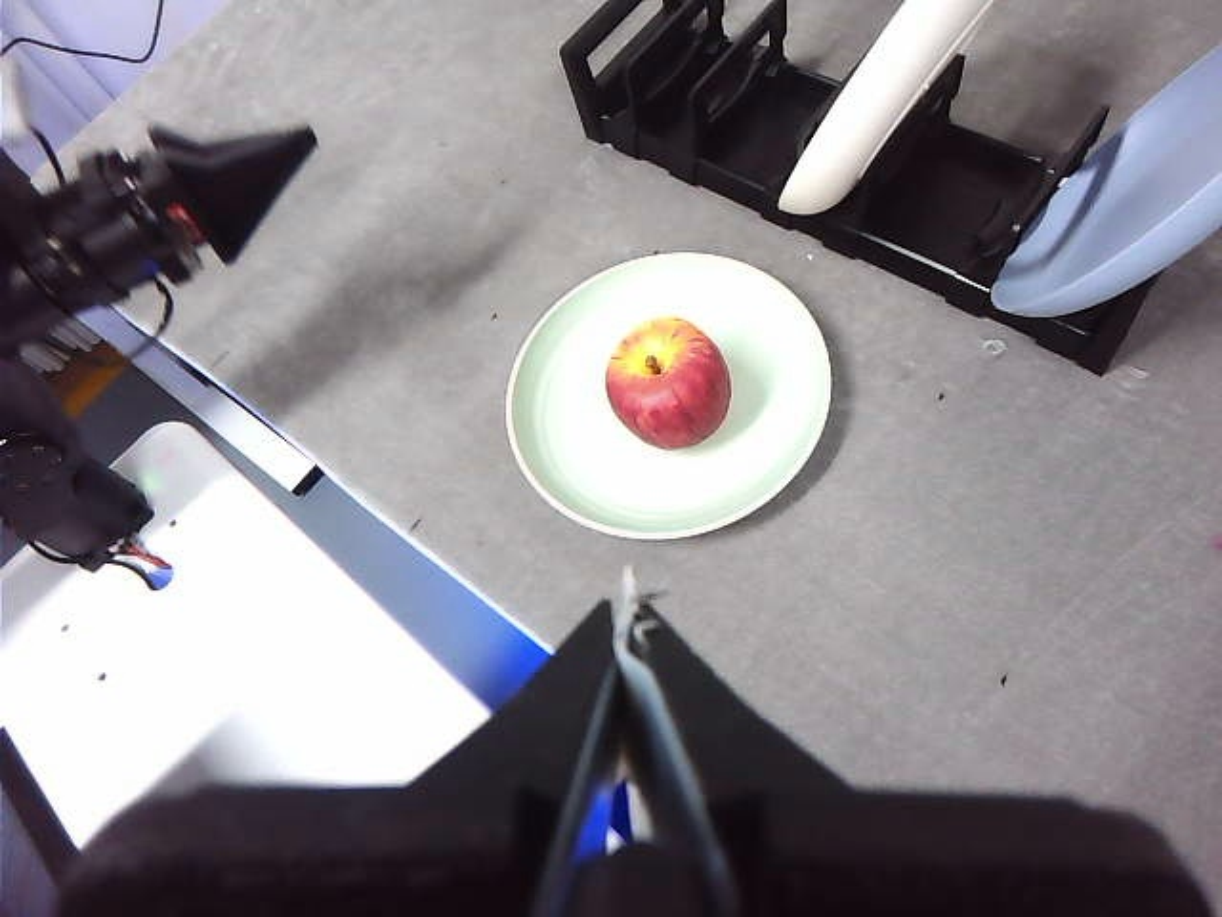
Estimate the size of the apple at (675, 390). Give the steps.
True size ≈ 7.5 cm
Endpoints: (623, 338), (715, 430)
Size in the image = √((715 - 623)² + (430 - 338)²) = 130 px
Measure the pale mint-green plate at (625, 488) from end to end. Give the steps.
True size ≈ 19.9 cm
Endpoints: (506, 395), (829, 395)
Size in the image = 829 - 506 = 323 px
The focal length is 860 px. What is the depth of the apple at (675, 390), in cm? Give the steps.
Depth = focal length · true size / size in the image = 860 · 7.5 / 130 = 49.6 cm
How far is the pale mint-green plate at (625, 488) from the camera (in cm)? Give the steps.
Depth = focal length · true size / size in the image = 860 · 19.9 / 323 = 53.0 cm
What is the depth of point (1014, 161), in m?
0.554
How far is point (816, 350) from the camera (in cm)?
51.9
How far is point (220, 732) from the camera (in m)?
0.517
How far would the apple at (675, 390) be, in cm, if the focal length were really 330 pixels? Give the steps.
Depth = focal length · true size / size in the image = 330 · 7.5 / 130 = 19.0 cm
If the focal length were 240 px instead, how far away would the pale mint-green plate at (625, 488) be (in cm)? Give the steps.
Depth = focal length · true size / size in the image = 240 · 19.9 / 323 = 14.8 cm
